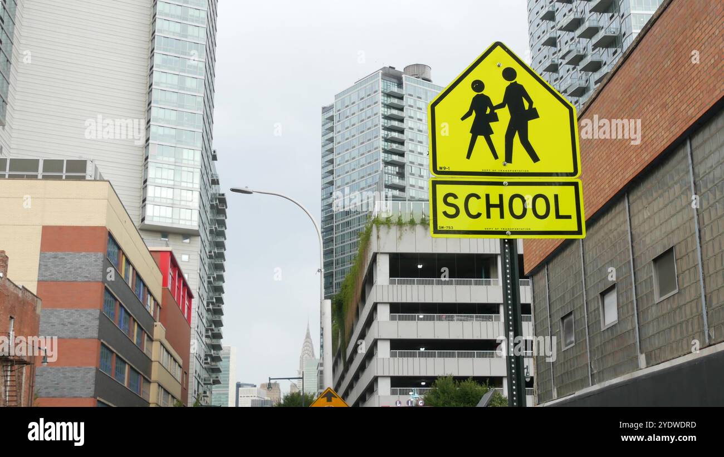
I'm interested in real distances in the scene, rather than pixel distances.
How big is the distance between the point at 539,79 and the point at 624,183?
36.6ft

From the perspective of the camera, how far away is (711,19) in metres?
11.8

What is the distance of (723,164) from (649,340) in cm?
420

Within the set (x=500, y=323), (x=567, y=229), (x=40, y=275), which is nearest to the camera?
(x=567, y=229)

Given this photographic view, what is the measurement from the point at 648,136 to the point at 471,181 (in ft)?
34.6

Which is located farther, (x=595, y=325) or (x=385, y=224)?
(x=385, y=224)

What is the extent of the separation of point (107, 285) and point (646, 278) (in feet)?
136

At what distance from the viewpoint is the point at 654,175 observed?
14109 mm

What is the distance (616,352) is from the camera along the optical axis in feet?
52.1

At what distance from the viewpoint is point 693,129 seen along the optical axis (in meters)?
12.5

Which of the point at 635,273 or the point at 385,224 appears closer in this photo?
the point at 635,273

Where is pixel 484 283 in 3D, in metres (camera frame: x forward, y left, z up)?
(62.28, -9.97, -4.43)

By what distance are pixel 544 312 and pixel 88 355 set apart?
113 ft

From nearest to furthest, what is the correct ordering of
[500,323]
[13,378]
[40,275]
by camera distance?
[13,378] < [40,275] < [500,323]

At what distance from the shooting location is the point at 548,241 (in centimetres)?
2094

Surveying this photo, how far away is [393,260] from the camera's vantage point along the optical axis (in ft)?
212

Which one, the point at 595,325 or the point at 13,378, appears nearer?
the point at 595,325

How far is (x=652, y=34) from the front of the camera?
14188mm

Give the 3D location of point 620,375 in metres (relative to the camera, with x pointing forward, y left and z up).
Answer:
(15.61, -5.25, -2.99)

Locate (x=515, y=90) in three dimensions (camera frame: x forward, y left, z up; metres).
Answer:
(4.79, -0.96, 0.86)

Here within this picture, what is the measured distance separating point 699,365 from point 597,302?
5.53 metres

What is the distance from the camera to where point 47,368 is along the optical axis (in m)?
46.8

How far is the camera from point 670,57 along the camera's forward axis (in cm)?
1330
